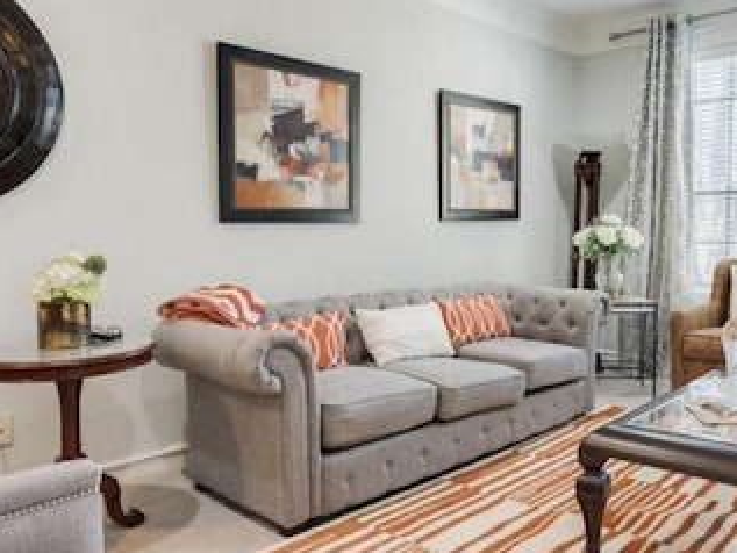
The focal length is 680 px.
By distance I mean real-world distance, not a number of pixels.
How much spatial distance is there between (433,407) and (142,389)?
4.03ft

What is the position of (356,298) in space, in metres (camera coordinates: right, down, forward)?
(-0.03, 0.11, 3.41)

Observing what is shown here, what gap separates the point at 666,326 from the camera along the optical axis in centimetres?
434

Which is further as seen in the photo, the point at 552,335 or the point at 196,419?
the point at 552,335

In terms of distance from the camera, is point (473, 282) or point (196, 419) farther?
point (473, 282)

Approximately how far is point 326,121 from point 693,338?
87.8 inches

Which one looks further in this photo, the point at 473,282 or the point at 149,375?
the point at 473,282

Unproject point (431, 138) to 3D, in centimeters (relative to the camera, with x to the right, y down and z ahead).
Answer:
(39, -81, 399)

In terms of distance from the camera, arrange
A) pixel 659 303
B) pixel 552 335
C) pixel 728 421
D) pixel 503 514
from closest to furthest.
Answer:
pixel 728 421, pixel 503 514, pixel 552 335, pixel 659 303

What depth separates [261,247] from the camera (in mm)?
3346

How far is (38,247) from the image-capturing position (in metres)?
2.76

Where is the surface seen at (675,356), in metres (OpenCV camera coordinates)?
(1.69, 0.44, 3.51)

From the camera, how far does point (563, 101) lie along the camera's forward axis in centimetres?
485

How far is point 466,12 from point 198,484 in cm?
298

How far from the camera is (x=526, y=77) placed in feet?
14.9

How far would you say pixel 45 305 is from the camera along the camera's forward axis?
7.99 ft

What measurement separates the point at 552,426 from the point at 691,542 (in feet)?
3.91

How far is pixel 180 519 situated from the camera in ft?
8.53

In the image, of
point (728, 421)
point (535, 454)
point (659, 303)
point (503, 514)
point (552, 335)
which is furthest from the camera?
point (659, 303)

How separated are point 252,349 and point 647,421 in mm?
1295

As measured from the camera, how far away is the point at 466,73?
163 inches

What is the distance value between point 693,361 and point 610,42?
2.51 meters

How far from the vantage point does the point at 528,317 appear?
3.69 meters
